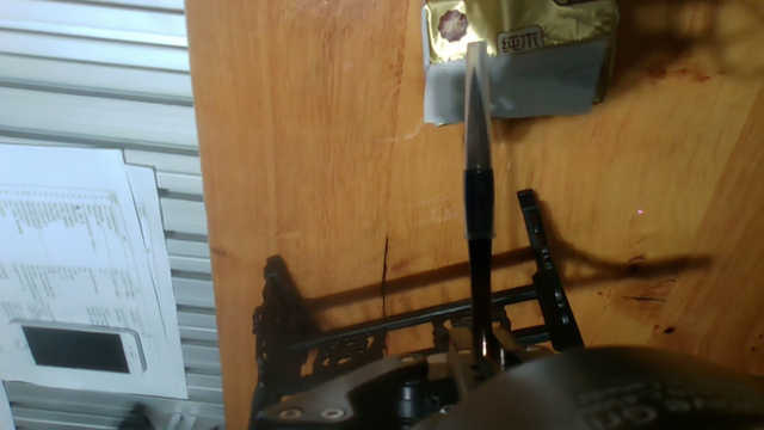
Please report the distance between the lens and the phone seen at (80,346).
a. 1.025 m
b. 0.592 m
b
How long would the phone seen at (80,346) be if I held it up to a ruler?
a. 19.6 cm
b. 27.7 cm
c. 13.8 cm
c
